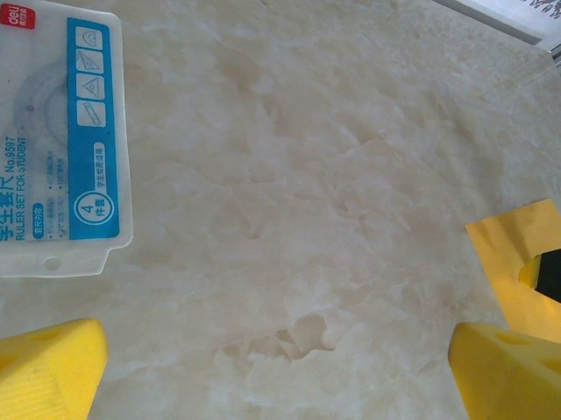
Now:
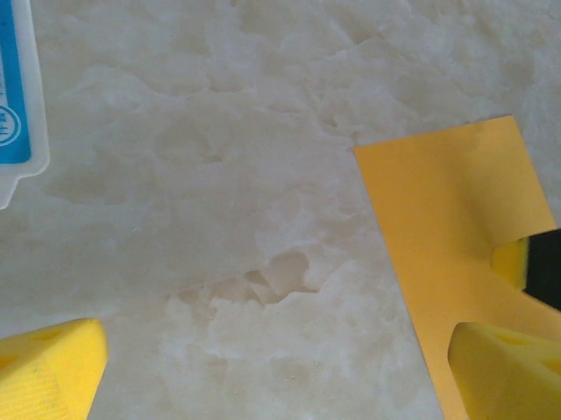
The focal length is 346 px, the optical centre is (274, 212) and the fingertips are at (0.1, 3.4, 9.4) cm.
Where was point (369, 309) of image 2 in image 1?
[376, 367]
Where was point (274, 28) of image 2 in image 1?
[299, 132]
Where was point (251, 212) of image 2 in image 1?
[280, 280]
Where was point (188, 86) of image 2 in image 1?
[234, 178]
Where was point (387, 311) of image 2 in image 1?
[391, 369]
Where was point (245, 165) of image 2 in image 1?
[277, 242]
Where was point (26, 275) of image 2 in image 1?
[110, 328]
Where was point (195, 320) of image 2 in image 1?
[236, 371]
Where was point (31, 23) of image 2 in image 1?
[126, 131]
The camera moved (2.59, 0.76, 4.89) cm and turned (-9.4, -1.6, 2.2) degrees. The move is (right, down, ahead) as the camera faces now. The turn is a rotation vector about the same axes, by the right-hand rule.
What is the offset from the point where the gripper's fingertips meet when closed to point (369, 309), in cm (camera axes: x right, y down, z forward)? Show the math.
Same point in image 1: (376, 367)
Lens distortion: small
Without the rotation = (376, 367) rotated by (9.4, 1.6, -2.2) degrees = (385, 300)
Shift in x = 385 - 369 = 16 px
Pixels from centre = 385 - 274 = 111 px
Depth = (focal length × move right - pixels from centre × move ahead) / shift = (346 × 2.59 - 111 × 4.89) / 16 = (896.14 - 542.79) / 16 = 353.35 / 16 = 22.1 cm
Right of the camera = (x - centre x) × depth / focal length = (369 - 274) × 22.1 / 346 = 6.1 cm
Down from the camera = (y - centre y) × depth / focal length = (309 - 212) × 22.1 / 346 = 6.2 cm
From the fingertips = (right, down, depth) - fingertips = (6.1, 6.2, 22.1) - (0.1, 3.4, 9.4) = (6.0, 2.8, 12.7) cm
Between the fingers? no
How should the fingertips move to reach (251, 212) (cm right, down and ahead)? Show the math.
Same point in image 1: (280, 280)
Lens distortion: small
Without the rotation = (280, 280) rotated by (9.4, 1.6, -2.2) degrees = (291, 222)
Shift in x = 291 - 251 = 40 px
Pixels from centre = 291 - 274 = 17 px
Depth = (focal length × move right - pixels from centre × move ahead) / shift = (346 × 2.59 - 17 × 4.89) / 40 = (896.14 - 83.13) / 40 = 813.01 / 40 = 20.3 cm
Right of the camera = (x - centre x) × depth / focal length = (251 - 274) × 20.3 / 346 = -1.3 cm
Down from the camera = (y - centre y) × depth / focal length = (212 - 212) × 20.3 / 346 = 0.0 cm
From the fingertips = (right, down, depth) - fingertips = (-1.3, 0.0, 20.3) - (0.1, 3.4, 9.4) = (-1.4, -3.4, 10.9) cm
Between the fingers? no
